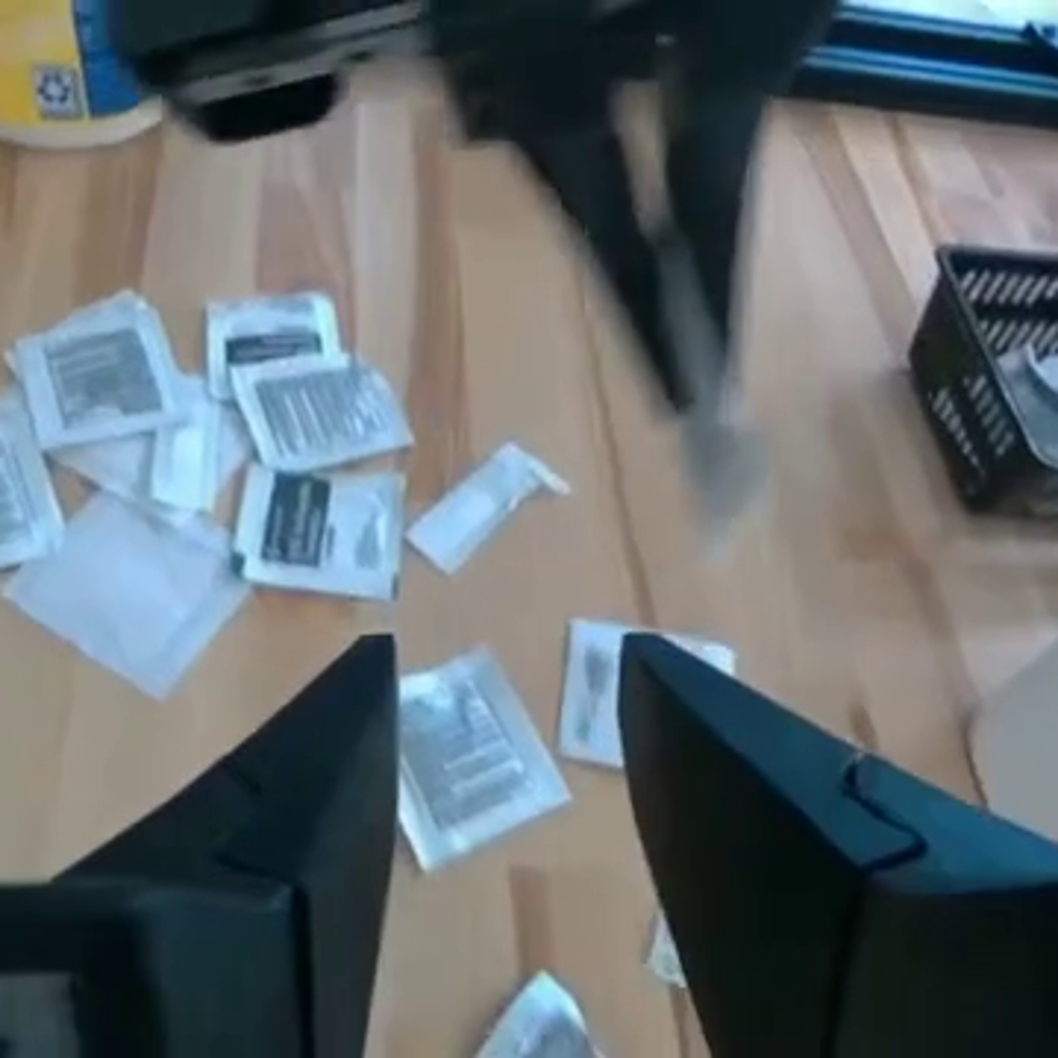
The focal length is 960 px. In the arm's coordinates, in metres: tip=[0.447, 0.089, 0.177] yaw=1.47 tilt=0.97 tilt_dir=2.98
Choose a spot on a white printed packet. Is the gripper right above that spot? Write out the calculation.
White printed packet: pixel (480, 780)
Spot straight below the gripper: (412, 975)
Error right in the picture: about 0.020 m
Error up in the picture: about 0.055 m
Picture right, in the arm's axes = (cos(yaw), sin(yaw)) = (cos(1.47), sin(1.47)) = (0.101, 0.995)
Picture up, in the arm's axes = (-sin(yaw), cos(yaw)) = (-0.995, 0.101)
Move = error right * picture right + error up * picture up = 0.020 * (0.101, 0.995) + 0.055 * (-0.995, 0.101) = (-0.053, 0.025) m
New position = tip + move = (0.447, 0.089) + (-0.053, 0.025) = (0.394, 0.114) m
Length of the move = sqrt((-0.053)^2 + 0.025^2) = 0.059 m
Lined up (within 0.02 m)? 0.059 >= 0.02, so no
